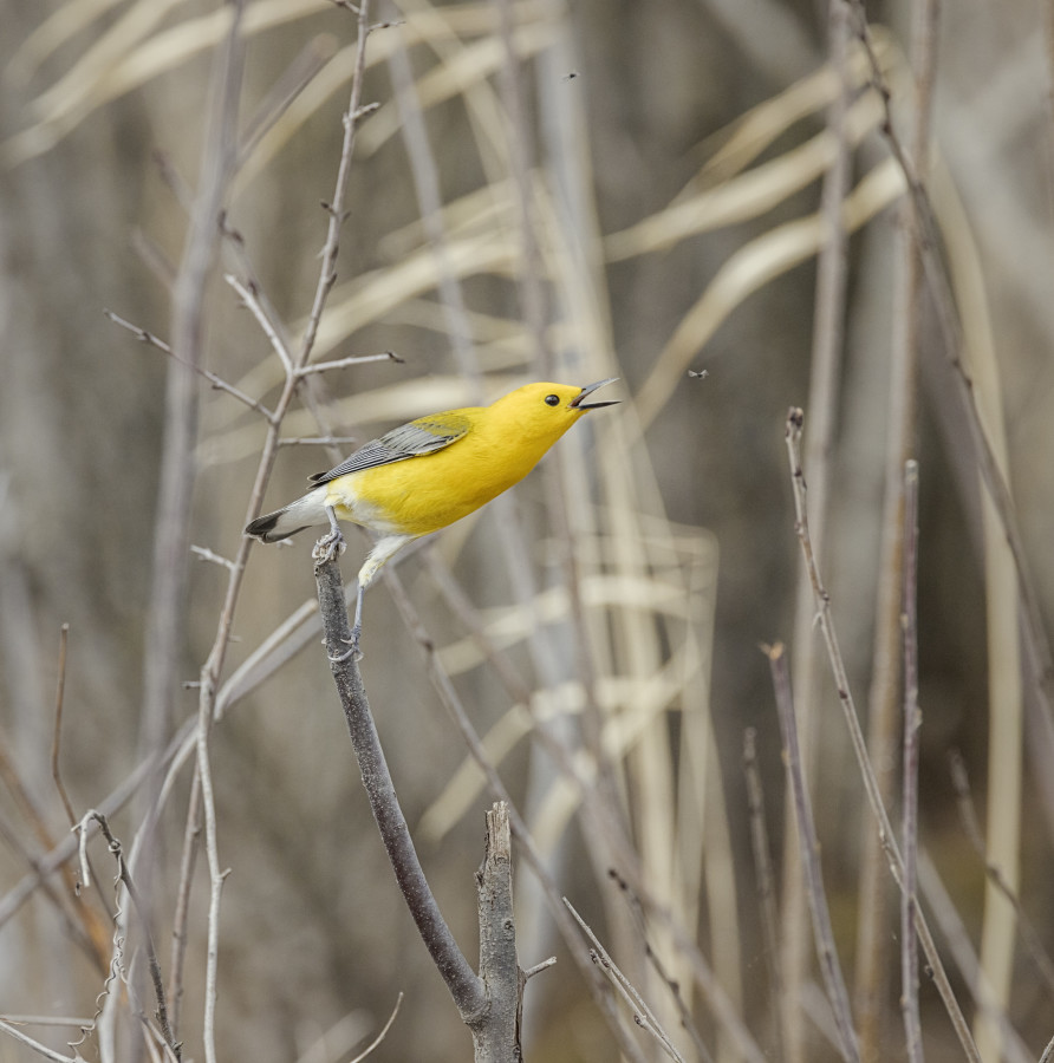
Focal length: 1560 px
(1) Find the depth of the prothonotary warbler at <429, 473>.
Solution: Looks like 540mm.
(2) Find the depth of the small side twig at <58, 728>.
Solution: Looks like 584mm.
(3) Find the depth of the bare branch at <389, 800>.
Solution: Looks like 496mm.
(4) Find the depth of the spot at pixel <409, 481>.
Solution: Looks like 545mm.
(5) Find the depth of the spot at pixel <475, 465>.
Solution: Looks like 530mm.
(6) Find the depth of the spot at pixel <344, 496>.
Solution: Looks like 570mm.
